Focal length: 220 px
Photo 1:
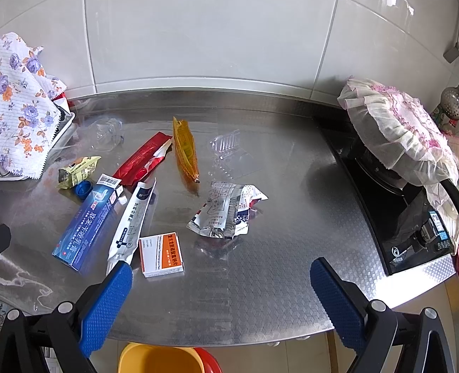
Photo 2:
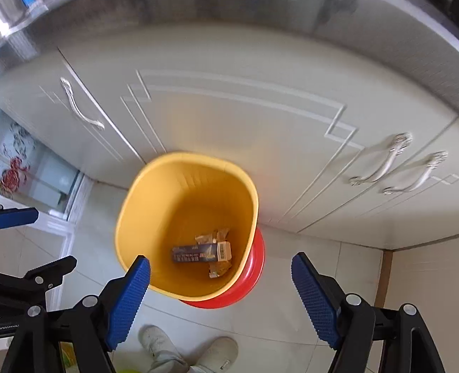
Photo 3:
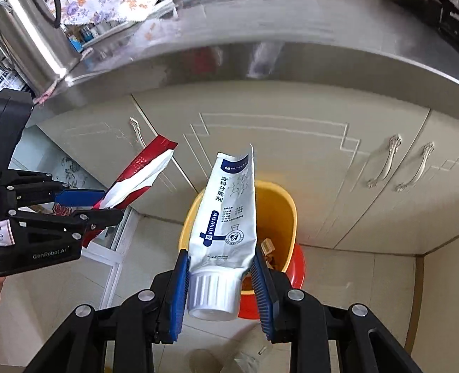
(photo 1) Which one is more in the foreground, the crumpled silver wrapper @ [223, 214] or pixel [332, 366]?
The crumpled silver wrapper @ [223, 214].
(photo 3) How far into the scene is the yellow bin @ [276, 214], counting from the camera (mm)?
Roughly 474 mm.
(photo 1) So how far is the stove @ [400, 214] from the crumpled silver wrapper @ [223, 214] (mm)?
Roughly 379 mm.
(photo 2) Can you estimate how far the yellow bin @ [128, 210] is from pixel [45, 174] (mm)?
Roughly 637 mm.
